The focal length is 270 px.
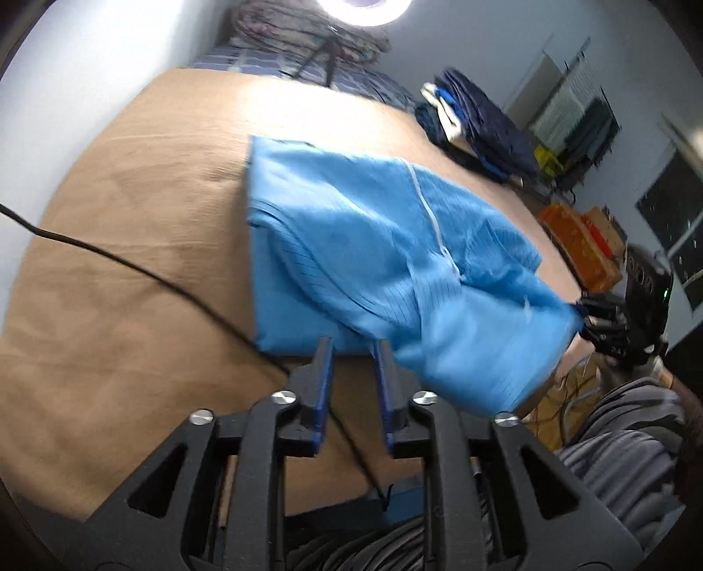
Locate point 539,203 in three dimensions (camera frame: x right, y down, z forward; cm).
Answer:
(192.2, -77.8, 224.1)

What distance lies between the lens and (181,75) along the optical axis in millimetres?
362

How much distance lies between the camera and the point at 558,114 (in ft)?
4.743

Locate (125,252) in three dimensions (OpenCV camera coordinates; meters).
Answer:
(-0.180, -0.021, 0.158)

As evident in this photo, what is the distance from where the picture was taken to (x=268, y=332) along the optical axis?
0.524 ft

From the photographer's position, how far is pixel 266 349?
160 millimetres

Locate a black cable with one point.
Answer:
(169,285)

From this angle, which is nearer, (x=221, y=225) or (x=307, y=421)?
(x=307, y=421)

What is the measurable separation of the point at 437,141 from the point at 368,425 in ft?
2.130

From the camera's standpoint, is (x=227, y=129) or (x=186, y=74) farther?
(x=186, y=74)

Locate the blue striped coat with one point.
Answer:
(385, 262)

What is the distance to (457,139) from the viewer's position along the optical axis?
54.6 cm

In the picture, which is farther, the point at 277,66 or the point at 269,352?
the point at 277,66

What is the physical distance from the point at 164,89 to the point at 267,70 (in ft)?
1.301

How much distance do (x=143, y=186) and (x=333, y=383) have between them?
0.253 metres

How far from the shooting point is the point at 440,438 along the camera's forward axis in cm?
6.0

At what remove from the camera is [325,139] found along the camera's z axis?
14.94 inches

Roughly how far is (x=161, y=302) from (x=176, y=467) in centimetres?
14.2

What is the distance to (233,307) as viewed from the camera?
0.180m
